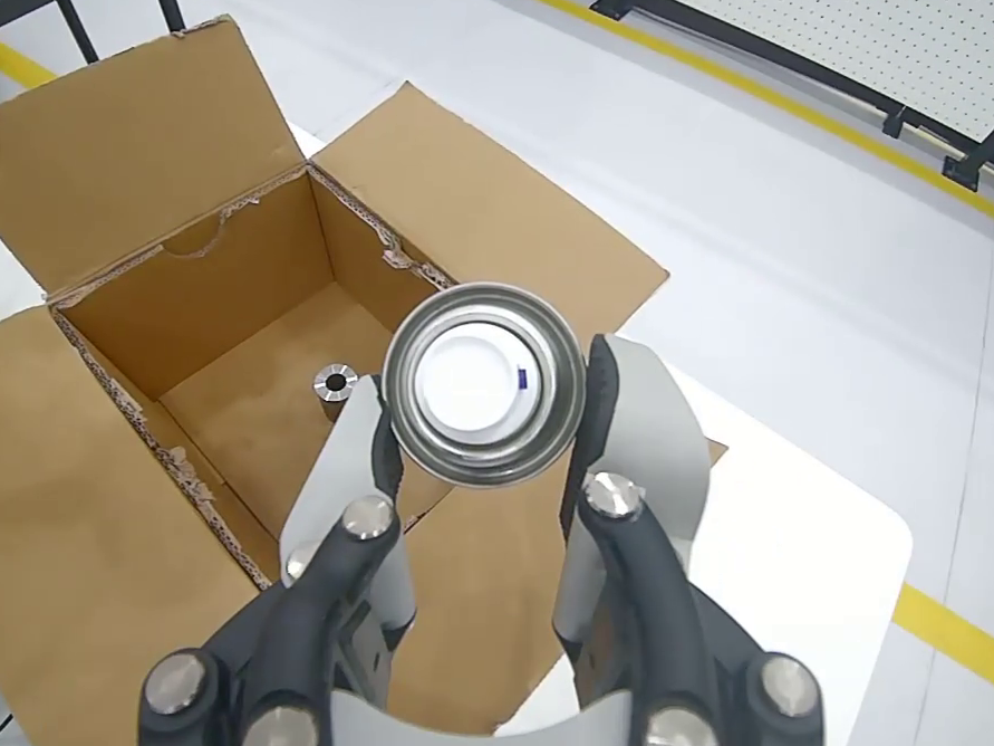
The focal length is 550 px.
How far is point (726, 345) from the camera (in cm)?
138.2
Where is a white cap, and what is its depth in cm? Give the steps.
Position in the image: (474, 382)
Endpoints: (414, 383), (539, 383)
Size in the image = 539 - 414 = 125 px
Actual size: about 2.5 cm
Depth = focal length * actual size / size in the image = 550 * 2.5 / 125 = 11.0 cm
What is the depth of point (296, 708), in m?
0.061
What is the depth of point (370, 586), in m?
0.087
